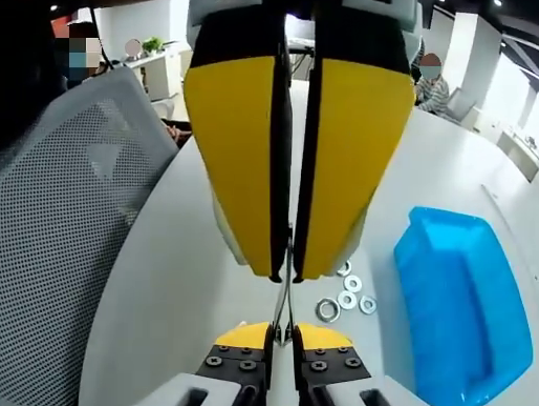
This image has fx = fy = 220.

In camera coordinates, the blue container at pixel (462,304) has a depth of 0.14 m.
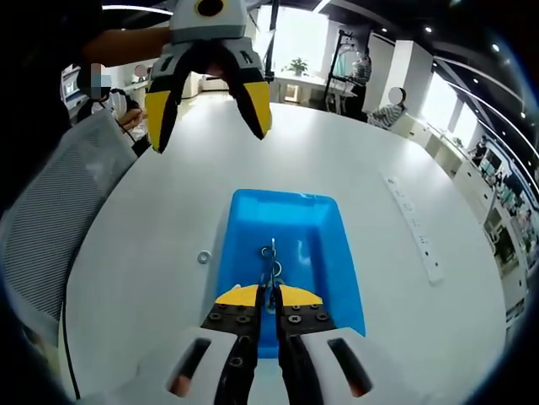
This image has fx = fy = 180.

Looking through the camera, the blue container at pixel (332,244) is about 0.19 m away.
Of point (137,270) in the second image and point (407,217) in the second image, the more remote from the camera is point (407,217) in the second image.
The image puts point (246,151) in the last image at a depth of 0.36 m.
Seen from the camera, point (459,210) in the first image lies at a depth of 0.24 m.
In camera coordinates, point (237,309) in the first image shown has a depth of 0.15 m.
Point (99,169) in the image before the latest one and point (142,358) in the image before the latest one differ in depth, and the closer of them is point (142,358) in the image before the latest one.
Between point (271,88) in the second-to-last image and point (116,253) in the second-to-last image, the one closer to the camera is point (271,88) in the second-to-last image.
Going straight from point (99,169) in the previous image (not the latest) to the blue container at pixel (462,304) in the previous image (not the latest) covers 0.41 m.
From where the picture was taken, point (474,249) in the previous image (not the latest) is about 0.16 m away.
